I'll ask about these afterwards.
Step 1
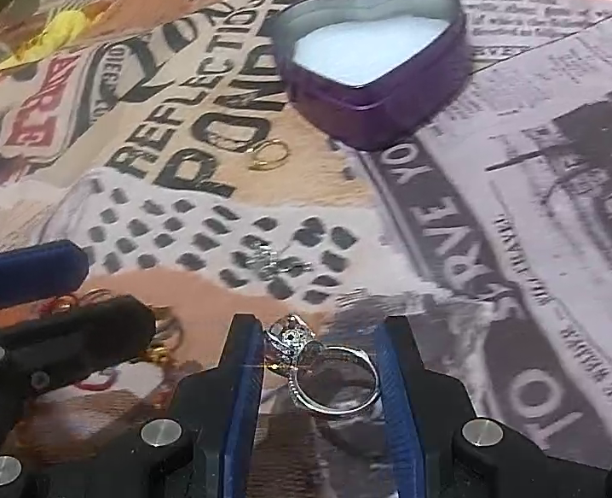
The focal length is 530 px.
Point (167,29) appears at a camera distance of 375mm.
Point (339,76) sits 229mm from the camera.
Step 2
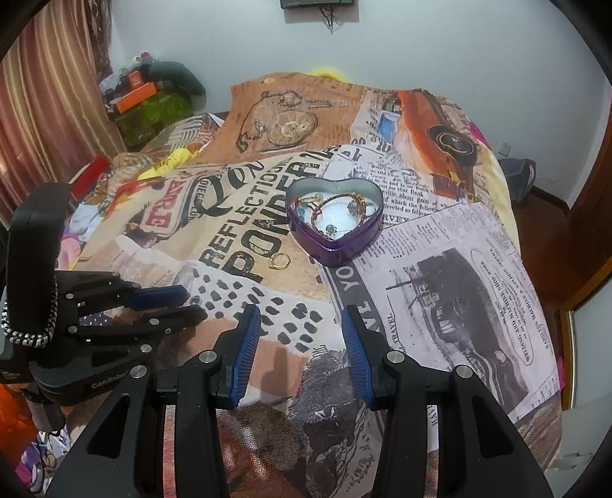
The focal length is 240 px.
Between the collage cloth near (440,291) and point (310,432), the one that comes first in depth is point (310,432).
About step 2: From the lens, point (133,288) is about 153mm away.
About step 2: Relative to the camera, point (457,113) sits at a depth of 519mm.
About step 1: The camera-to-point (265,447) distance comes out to 130mm.
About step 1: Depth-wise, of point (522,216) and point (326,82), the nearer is point (522,216).
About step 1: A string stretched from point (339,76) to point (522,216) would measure 103mm.
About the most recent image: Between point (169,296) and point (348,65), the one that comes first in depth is point (169,296).
